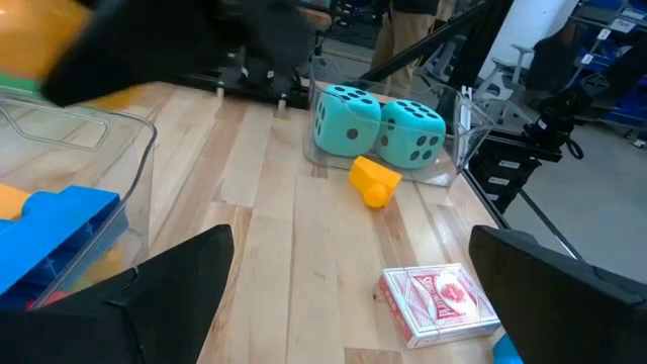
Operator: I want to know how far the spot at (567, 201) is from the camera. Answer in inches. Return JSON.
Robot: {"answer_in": 98.2}
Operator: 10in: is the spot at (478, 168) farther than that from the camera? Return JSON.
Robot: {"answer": true}
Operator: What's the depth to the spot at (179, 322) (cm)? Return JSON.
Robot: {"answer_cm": 7.5}
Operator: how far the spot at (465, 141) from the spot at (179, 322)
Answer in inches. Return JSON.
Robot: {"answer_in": 17.8}
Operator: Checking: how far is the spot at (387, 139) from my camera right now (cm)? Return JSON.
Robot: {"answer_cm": 43.0}
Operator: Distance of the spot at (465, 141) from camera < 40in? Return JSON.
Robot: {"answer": true}
